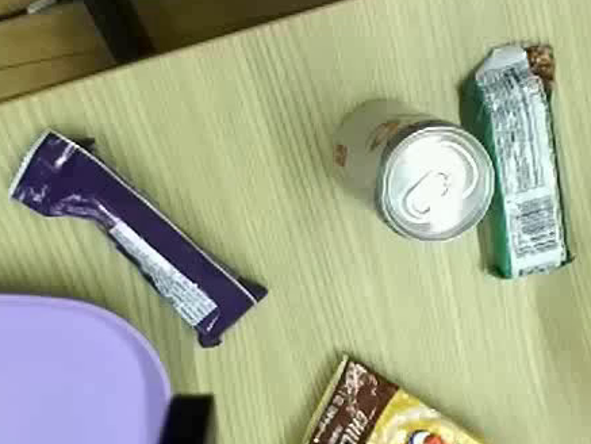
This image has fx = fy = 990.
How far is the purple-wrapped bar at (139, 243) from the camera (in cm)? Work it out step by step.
Actual size ≈ 14.0 cm
Edge pixels: (26, 156), (237, 319)
Apparent size = √((237 - 26)² + (319 - 156)²) = 267 px
Distance from the camera = focal length · actual size / apparent size = 990 · 14.0 / 267 = 51.9 cm
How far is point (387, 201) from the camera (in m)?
0.450
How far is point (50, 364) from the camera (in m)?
0.552
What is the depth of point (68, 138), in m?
0.518
